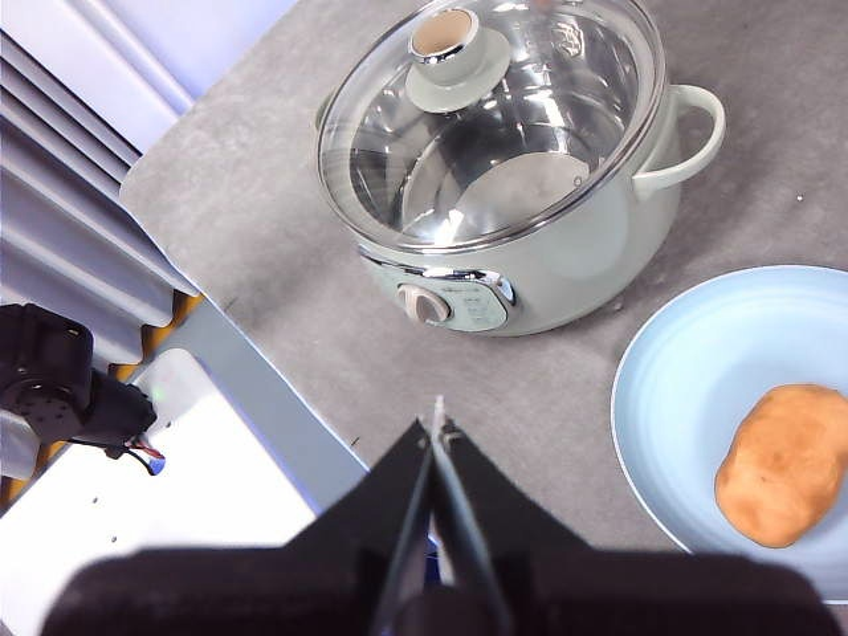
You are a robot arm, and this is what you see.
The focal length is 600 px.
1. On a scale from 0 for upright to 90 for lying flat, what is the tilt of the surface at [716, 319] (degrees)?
66°
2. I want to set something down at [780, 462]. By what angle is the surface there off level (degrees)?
3°
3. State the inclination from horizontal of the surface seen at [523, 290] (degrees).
84°
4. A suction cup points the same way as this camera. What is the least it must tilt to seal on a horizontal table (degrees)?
36°
